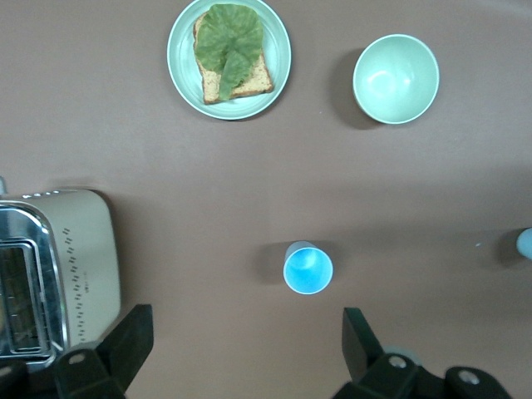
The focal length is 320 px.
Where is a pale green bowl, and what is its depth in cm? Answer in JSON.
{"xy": [396, 76], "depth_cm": 53.8}
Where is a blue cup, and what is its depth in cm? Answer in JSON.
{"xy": [307, 272], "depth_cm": 57.2}
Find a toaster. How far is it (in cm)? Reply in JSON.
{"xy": [60, 283], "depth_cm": 40.5}
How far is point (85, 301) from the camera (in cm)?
45.4
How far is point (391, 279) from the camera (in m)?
0.60
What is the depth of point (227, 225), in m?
0.58
